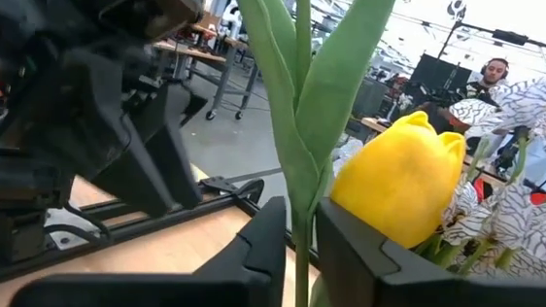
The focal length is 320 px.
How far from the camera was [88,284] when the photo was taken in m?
0.033

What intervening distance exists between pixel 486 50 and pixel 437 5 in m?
0.913

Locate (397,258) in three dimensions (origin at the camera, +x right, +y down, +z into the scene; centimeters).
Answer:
(2.5, 2.2, 6.4)

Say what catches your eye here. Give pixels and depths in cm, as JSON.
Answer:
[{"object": "yellow tulip", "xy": [399, 175], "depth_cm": 10.4}]

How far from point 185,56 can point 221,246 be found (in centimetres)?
304.8

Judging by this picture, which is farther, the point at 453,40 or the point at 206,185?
the point at 453,40

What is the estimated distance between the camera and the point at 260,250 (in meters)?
0.066

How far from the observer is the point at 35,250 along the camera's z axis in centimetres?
33.7

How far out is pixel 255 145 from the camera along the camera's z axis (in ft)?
11.618

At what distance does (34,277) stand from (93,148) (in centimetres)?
30.6

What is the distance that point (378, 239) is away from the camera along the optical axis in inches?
2.84

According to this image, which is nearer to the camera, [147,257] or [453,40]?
[147,257]

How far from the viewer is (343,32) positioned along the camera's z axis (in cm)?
9.4

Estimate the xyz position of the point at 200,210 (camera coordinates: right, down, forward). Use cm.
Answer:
(-12.9, 10.1, 55.2)

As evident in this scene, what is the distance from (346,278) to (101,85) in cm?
12.6

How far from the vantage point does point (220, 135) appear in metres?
3.359

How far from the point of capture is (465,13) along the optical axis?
341.5 centimetres

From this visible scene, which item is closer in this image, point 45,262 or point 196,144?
point 45,262
